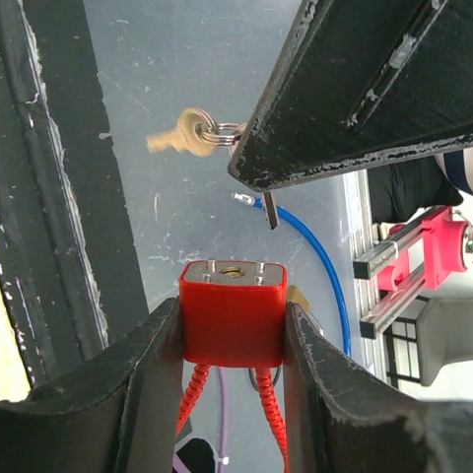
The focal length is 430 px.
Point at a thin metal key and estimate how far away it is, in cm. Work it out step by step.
Position in the image: (181, 138)
Opposite edges: (180, 151), (184, 110)
Span in the image = sqrt((184 - 180)^2 + (151 - 110)^2) = 41 px
True span ≈ 4.1 cm
Distance from the camera = focal length * true span / span in the image = 430 * 4.1 / 41 = 43.0 cm
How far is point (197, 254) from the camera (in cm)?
43.5
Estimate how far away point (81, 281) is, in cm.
34.0
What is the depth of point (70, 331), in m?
0.335
